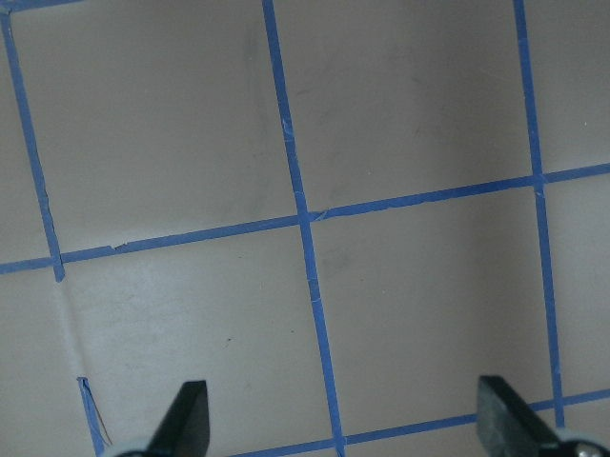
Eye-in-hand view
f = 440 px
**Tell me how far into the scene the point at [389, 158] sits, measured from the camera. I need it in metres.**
0.437 m

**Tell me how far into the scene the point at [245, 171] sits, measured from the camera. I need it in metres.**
0.433 m

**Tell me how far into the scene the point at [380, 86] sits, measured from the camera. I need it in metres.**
0.429 m

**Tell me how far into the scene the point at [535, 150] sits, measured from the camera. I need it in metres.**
0.442 m

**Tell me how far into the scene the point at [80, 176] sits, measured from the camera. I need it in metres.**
0.427 m

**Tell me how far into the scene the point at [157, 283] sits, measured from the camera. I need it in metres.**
0.443 m

